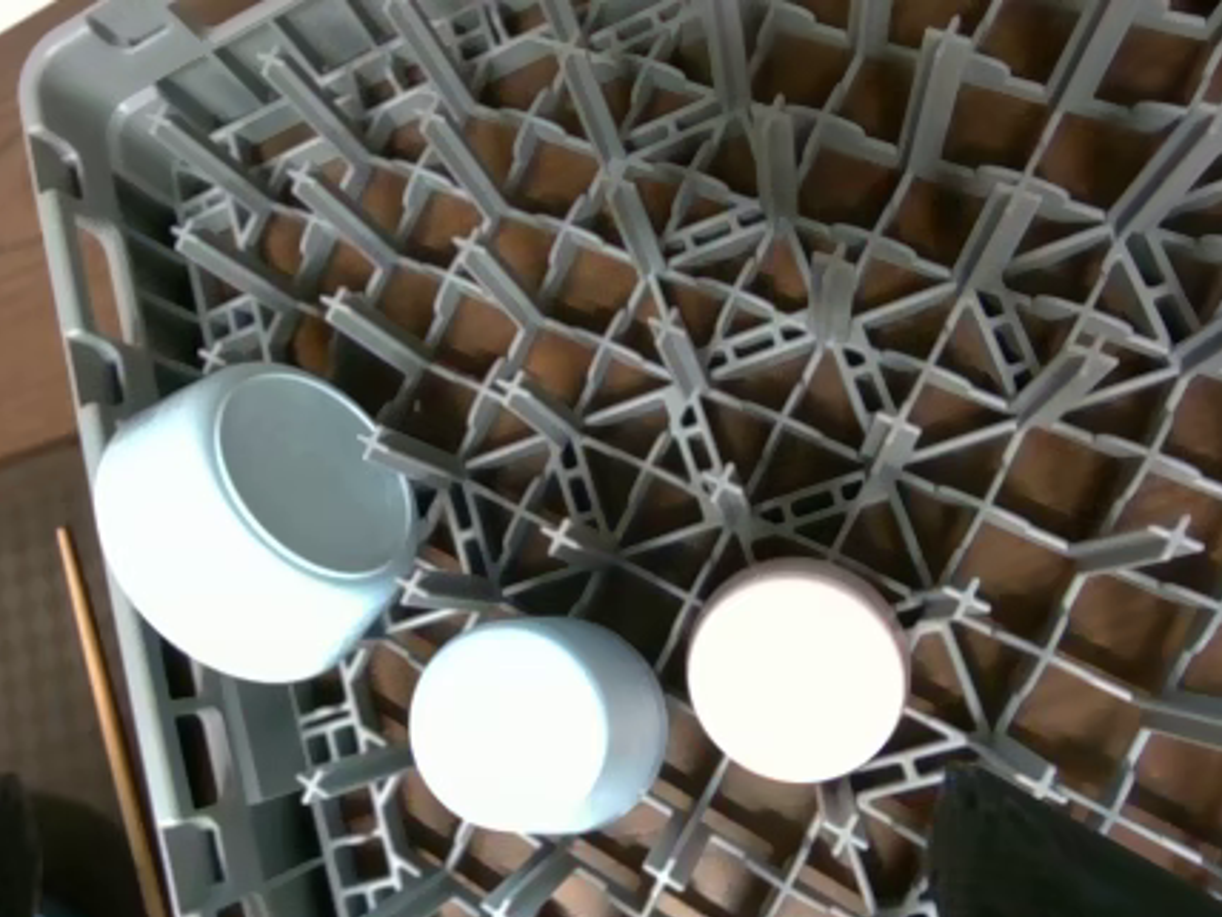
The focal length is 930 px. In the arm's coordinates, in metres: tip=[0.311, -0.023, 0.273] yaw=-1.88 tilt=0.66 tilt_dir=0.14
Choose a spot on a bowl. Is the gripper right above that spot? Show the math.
Bowl: pixel (255, 524)
Spot straight below the gripper: (690, 725)
Offset right in the picture: about -0.127 m
Offset up in the picture: about 0.058 m
Picture right, in the arm's axes = (cos(yaw), sin(yaw)) = (cos(-1.88), sin(-1.88)) = (-0.304, -0.953)
Picture up, in the arm's axes = (-sin(yaw), cos(yaw)) = (0.953, -0.304)
Move = offset right * picture right + offset up * picture up = -0.127 * (-0.304, -0.953) + 0.058 * (0.953, -0.304) = (0.094, 0.103) m
Target = tip + move = (0.311, -0.023) + (0.094, 0.103) = (0.405, 0.080) m
Length of the move = sqrt(0.094^2 + 0.103^2) = 0.139 m
Lined up (within 0.02 m)? 0.139 >= 0.02, so no
